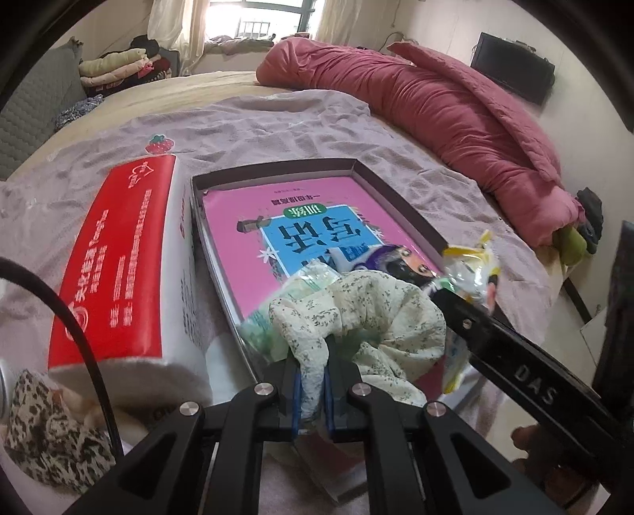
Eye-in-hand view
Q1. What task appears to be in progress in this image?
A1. Moving small items with a gripper

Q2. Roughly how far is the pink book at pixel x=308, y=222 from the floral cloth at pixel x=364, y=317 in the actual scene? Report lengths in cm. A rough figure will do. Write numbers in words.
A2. Fifteen centimetres.

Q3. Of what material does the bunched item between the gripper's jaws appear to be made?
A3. Patterned fabric

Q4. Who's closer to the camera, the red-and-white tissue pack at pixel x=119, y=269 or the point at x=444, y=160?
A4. The red-and-white tissue pack at pixel x=119, y=269.

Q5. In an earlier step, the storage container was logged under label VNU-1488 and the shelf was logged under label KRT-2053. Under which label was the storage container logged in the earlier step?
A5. The storage container was logged under label VNU-1488.

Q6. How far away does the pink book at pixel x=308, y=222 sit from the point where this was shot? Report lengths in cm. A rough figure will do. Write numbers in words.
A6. Twenty-five centimetres.

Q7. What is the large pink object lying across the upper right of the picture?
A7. It is a pink quilt or comforter bunched up on the bed.

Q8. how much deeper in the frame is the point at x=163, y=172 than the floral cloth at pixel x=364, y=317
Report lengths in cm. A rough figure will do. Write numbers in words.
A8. Two centimetres.

